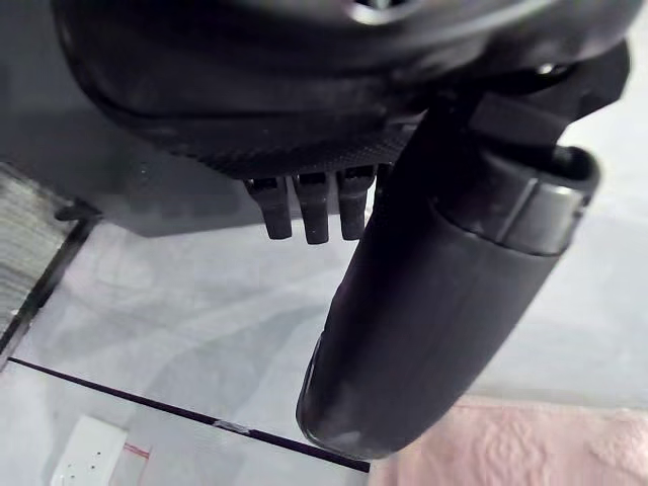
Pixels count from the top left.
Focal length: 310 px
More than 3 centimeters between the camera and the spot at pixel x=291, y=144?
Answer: Yes.
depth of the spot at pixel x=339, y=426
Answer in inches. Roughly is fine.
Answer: 3 inches or so.
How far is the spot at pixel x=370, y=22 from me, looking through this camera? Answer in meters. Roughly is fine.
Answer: It's about 0.04 meters away.
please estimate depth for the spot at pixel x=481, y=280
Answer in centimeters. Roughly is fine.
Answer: Roughly 4 centimeters.
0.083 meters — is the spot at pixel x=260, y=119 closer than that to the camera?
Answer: Yes.
